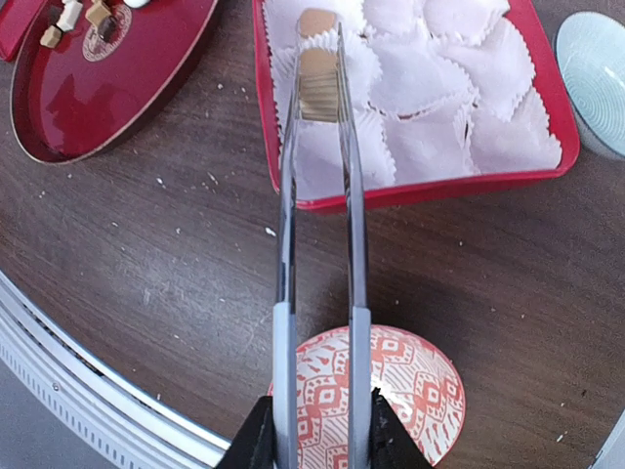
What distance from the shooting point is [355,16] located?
0.660 feet

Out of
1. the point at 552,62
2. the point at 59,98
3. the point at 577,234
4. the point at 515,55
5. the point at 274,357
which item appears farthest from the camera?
the point at 59,98

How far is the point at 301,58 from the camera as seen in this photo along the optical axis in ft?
0.68

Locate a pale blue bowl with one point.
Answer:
(596, 78)

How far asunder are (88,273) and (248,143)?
0.647 ft

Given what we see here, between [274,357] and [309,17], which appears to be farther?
[309,17]

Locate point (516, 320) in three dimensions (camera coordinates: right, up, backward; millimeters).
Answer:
(146, -65, -209)

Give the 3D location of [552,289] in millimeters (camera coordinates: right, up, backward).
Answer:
(177, -43, -204)

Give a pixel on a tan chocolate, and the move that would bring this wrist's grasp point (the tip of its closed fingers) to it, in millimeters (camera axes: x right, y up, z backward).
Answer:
(317, 83), offset (-2, 114, -31)

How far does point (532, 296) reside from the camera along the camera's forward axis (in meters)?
0.21

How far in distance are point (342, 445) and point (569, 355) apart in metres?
0.19

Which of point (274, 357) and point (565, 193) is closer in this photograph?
point (274, 357)

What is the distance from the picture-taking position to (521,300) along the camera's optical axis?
0.682 ft

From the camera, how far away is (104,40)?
0.25 meters

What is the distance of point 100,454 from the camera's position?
10.35 inches

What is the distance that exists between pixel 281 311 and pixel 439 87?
187mm

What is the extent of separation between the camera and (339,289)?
8.95 inches

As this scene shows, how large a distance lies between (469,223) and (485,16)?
0.15 metres

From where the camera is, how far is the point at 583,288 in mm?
199
